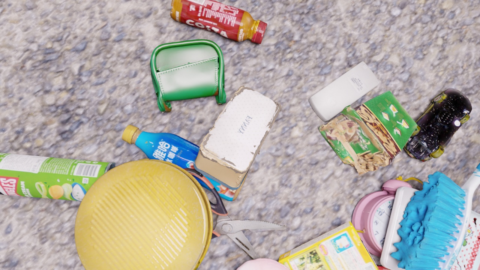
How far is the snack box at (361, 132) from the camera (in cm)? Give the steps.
Edge pixels: (338, 156), (402, 107)
True span ≈ 14.3 cm
Span in the image = √((402 - 338)² + (156 - 107)²) = 81 px
Focal length ≈ 340 px
Distance = focal length · true span / span in the image = 340 · 14.3 / 81 = 60.0 cm
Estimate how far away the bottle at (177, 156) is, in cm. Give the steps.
Edge pixels: (126, 126), (241, 188)
True span ≈ 22.2 cm
Span in the image = √((241 - 126)² + (188 - 126)²) = 131 px
Distance = focal length · true span / span in the image = 340 · 22.2 / 131 = 57.6 cm
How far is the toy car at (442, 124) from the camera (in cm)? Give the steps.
Edge pixels: (462, 92), (412, 157)
True span ≈ 15.3 cm
Span in the image = √((462 - 412)² + (157 - 92)²) = 82 px
Distance = focal length · true span / span in the image = 340 · 15.3 / 82 = 63.4 cm
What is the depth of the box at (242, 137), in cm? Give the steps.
Edge pixels: (258, 92), (212, 179)
True span ≈ 16.2 cm
Span in the image = √((258 - 212)² + (179 - 92)²) = 98 px
Distance = focal length · true span / span in the image = 340 · 16.2 / 98 = 56.2 cm
